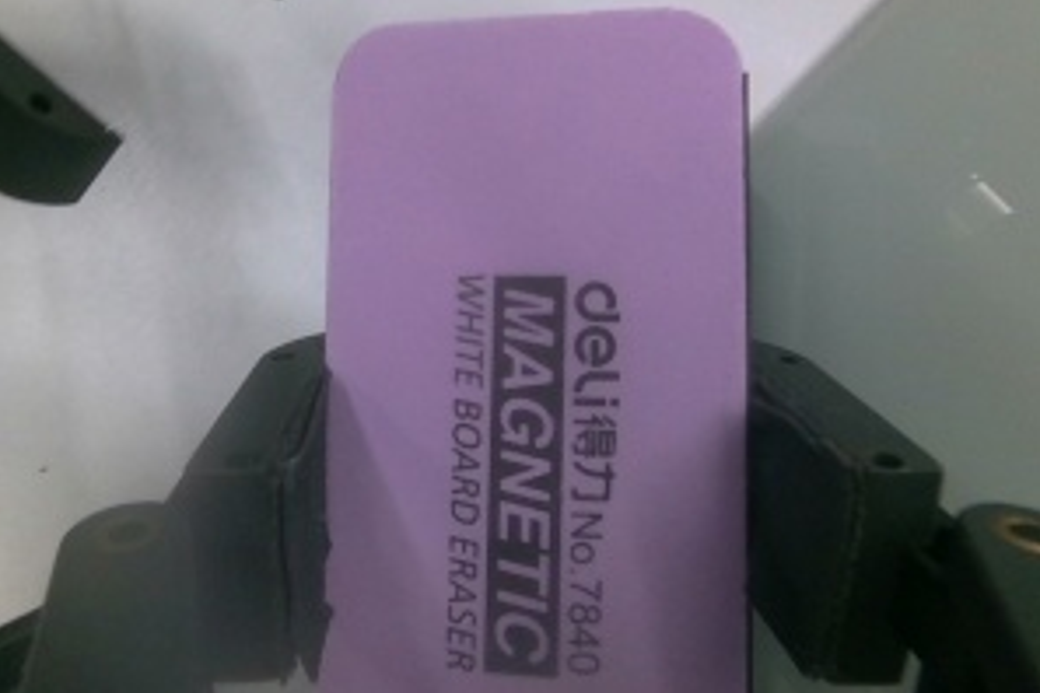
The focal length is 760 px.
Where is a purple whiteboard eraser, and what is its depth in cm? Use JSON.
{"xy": [537, 355], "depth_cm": 8.2}
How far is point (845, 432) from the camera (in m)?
0.072
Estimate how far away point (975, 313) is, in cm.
8.5
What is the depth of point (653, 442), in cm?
8.0
